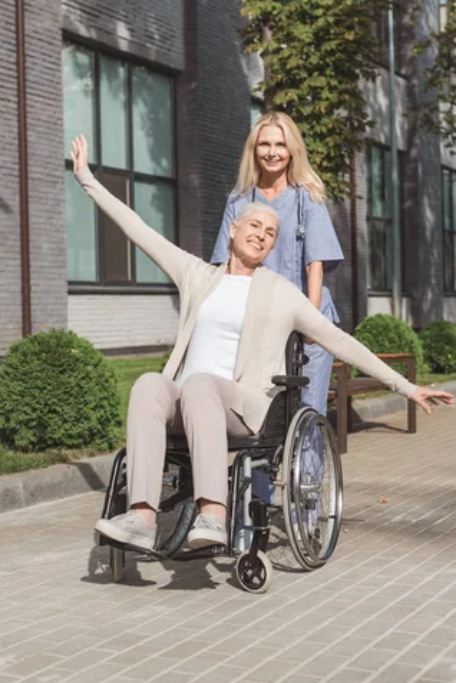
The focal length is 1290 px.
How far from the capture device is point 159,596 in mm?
5387

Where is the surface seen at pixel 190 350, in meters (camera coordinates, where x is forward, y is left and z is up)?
(5.87, 0.17, -0.04)

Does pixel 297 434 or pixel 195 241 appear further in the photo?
pixel 195 241

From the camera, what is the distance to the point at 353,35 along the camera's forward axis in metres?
15.9

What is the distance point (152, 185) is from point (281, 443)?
48.0 ft

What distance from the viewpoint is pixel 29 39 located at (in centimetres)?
1625

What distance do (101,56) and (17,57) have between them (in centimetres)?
268

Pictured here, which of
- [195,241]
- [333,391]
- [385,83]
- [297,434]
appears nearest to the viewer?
[297,434]

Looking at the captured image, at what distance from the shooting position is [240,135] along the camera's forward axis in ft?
72.3

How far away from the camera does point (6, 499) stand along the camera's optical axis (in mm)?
7750

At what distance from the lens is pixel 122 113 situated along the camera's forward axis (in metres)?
19.2

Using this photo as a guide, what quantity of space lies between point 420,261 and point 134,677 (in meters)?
29.3

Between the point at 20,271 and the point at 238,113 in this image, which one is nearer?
the point at 20,271

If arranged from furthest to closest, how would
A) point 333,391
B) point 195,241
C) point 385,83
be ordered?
1. point 385,83
2. point 195,241
3. point 333,391

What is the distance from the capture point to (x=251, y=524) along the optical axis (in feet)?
17.6

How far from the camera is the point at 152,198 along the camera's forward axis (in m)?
20.1

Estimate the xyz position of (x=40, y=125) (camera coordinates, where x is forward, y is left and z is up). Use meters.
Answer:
(16.45, 2.38, 2.76)

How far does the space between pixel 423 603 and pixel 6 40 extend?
1214 cm

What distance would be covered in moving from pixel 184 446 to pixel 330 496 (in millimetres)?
889

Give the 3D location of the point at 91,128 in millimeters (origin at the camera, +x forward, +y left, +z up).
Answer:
(18319, 1942, 3030)

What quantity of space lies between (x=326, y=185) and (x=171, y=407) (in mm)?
11290

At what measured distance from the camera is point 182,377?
5.77 metres

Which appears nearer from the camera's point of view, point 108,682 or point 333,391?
point 108,682
